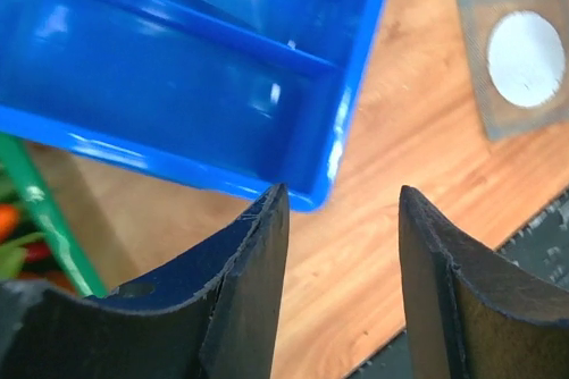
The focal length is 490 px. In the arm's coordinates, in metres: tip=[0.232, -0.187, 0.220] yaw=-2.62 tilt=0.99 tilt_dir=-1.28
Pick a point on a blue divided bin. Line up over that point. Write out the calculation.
Blue divided bin: pixel (152, 45)
Where the gripper would land: (245, 177)
Gap right in the image ≈ -0.064 m
Gap up in the image ≈ 0.087 m
Image right, in the arm's axes = (cos(yaw), sin(yaw)) = (cos(-2.62), sin(-2.62)) = (-0.867, -0.498)
Image up, in the arm's axes = (-sin(yaw), cos(yaw)) = (0.498, -0.867)
Move = gap right × image right + gap up × image up = -0.064 × (-0.867, -0.498) + 0.087 × (0.498, -0.867) = (0.099, -0.044) m
New position = tip + move = (0.232, -0.187) + (0.099, -0.044) = (0.331, -0.231) m
Length of the move = √(0.099² + (-0.044)²) = 0.108 m
Lined up to begin with (within 0.02 m)? 0.108 ≥ 0.02, so no
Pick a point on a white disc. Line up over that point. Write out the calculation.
White disc: pixel (527, 55)
Where the gripper would land: (245, 177)
Gap right in the image ≈ 0.245 m
Gap up in the image ≈ 0.109 m
Image right, in the arm's axes = (cos(yaw), sin(yaw)) = (cos(-2.62), sin(-2.62)) = (-0.867, -0.498)
Image up, in the arm's axes = (-sin(yaw), cos(yaw)) = (0.498, -0.867)
Move = gap right × image right + gap up × image up = 0.245 × (-0.867, -0.498) + 0.109 × (0.498, -0.867) = (-0.158, -0.217) m
New position = tip + move = (0.232, -0.187) + (-0.158, -0.217) = (0.074, -0.404) m
Length of the move = √((-0.158)² + (-0.217)²) = 0.268 m
Lined up to begin with (within 0.02 m)? 0.268 ≥ 0.02, so no
